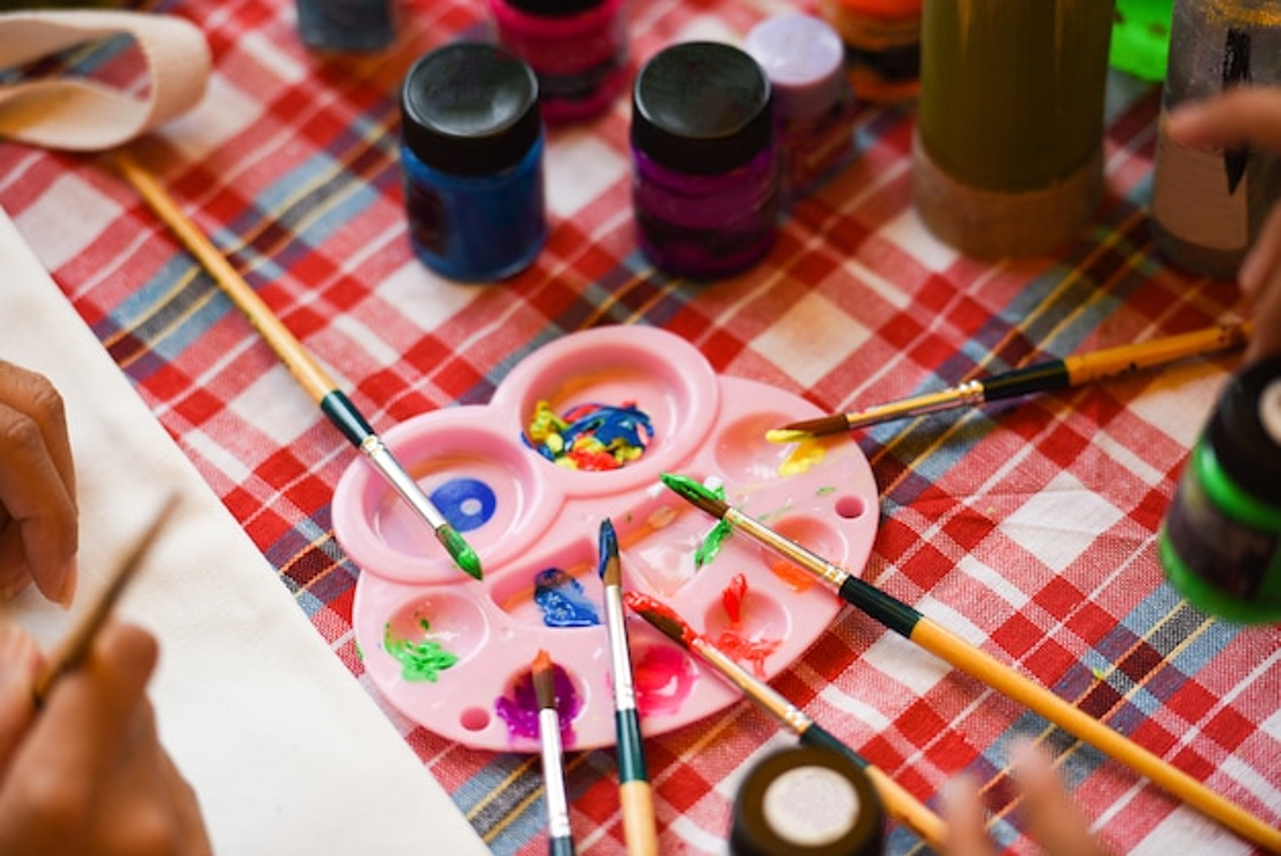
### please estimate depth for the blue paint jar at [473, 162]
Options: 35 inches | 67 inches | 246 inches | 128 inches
35 inches

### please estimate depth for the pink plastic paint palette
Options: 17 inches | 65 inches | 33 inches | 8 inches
33 inches

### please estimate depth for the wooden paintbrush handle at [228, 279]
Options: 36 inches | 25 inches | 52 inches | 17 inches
36 inches

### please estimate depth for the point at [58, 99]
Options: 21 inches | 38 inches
38 inches

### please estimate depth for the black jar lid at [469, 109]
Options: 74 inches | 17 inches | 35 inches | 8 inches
35 inches

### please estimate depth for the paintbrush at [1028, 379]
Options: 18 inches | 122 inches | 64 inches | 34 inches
34 inches

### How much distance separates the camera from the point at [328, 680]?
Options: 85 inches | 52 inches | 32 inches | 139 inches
32 inches

